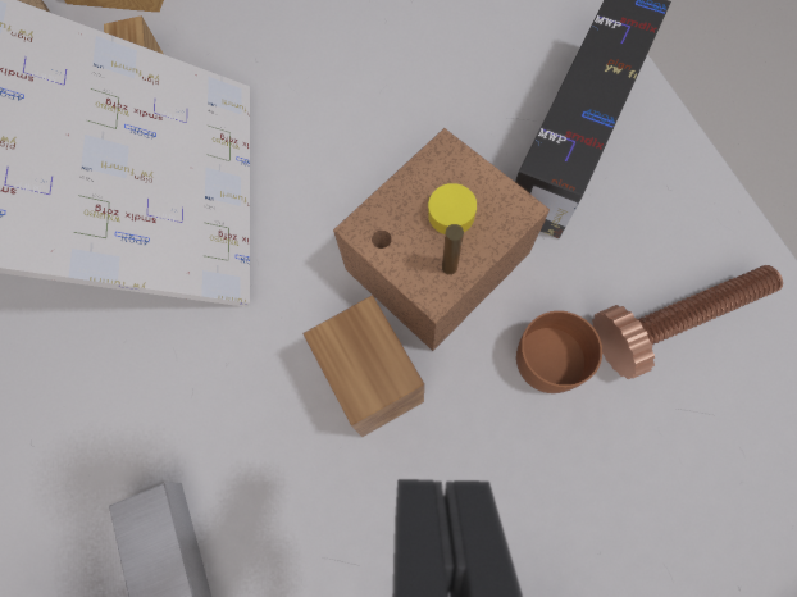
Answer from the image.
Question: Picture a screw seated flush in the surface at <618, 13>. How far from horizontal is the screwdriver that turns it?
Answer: 90 degrees

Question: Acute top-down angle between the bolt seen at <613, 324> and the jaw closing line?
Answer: 23 degrees

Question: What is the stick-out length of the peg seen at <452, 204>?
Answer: 1 cm

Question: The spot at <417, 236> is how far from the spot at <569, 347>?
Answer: 11 cm

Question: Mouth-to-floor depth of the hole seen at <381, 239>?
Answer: 2 cm

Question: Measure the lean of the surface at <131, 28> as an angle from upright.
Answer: 90 degrees

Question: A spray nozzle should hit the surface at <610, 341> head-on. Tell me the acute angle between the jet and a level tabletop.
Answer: 0 degrees

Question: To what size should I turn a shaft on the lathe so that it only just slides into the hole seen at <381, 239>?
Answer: 1 cm

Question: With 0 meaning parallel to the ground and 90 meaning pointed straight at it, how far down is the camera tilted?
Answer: 71 degrees

